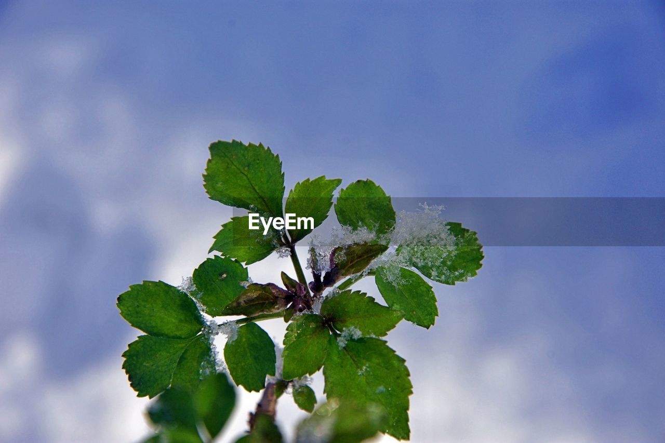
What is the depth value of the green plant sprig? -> 13.9 centimetres
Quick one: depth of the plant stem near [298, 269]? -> 14.8 centimetres
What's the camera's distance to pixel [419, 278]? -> 14.8 centimetres
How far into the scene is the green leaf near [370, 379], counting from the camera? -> 12.9 centimetres
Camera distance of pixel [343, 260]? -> 13.8 centimetres
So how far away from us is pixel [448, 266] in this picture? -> 14.9 centimetres
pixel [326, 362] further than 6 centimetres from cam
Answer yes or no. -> Yes
